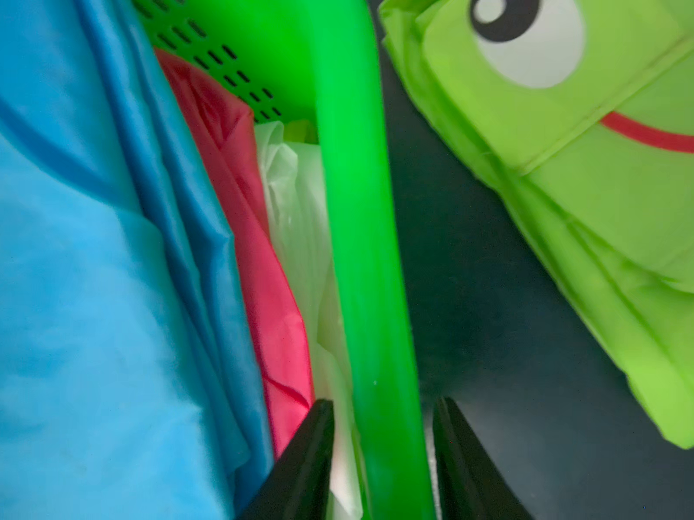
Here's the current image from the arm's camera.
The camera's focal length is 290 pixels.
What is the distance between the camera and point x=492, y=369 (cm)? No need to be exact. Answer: 14 centimeters
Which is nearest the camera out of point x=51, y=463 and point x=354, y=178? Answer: point x=354, y=178
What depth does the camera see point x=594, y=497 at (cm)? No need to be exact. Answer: 13 centimeters
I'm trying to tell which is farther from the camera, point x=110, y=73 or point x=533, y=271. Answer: point x=533, y=271
